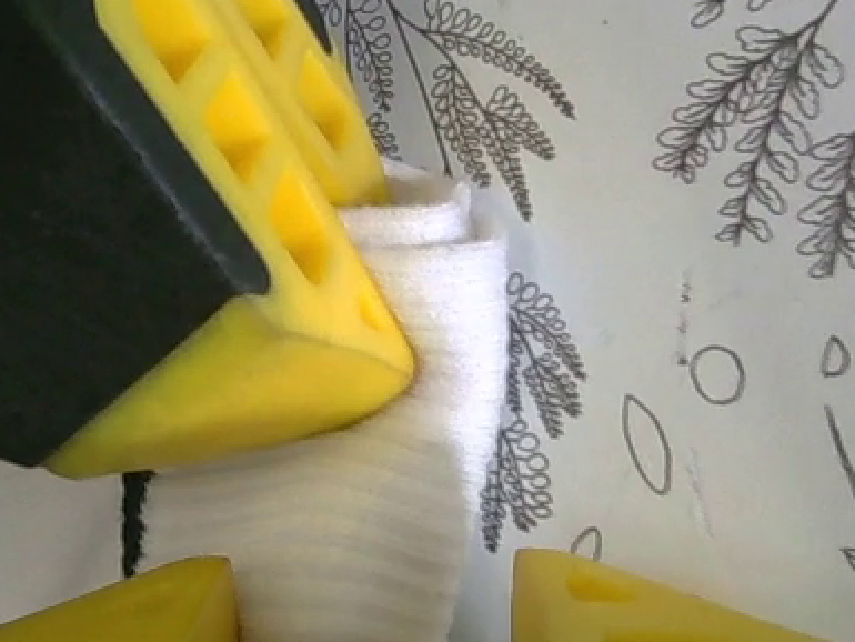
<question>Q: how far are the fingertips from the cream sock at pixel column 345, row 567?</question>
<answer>0.4 centimeters</answer>
